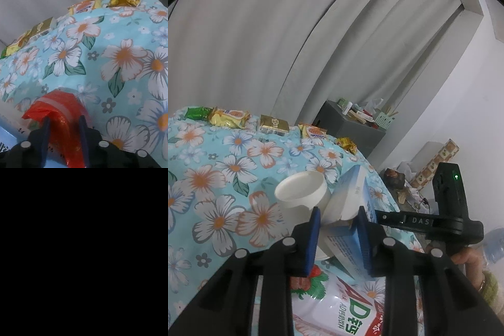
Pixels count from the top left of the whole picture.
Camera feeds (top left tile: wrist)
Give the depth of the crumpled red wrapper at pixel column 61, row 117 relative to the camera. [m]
About 0.106 metres from the camera.
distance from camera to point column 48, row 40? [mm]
That's 266 millimetres.
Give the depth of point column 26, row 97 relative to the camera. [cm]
Approximately 21.4 centimetres.
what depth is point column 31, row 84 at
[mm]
224 millimetres from the camera.
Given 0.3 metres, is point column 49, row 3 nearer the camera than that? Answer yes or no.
no
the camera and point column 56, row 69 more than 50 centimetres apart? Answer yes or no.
no
